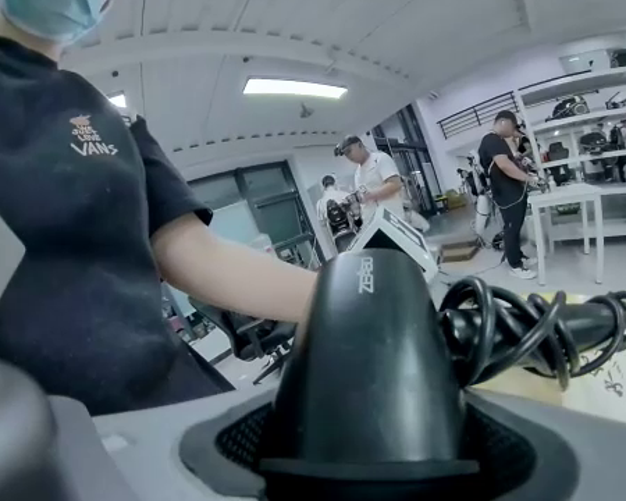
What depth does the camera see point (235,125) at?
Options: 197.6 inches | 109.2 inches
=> 109.2 inches
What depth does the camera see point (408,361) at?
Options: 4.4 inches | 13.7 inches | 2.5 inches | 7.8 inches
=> 2.5 inches
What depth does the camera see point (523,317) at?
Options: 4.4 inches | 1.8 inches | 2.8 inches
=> 2.8 inches
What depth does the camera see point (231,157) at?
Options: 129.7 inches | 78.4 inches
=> 129.7 inches
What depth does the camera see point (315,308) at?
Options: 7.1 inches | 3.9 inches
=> 3.9 inches
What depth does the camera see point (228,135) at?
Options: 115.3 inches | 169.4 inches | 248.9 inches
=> 115.3 inches
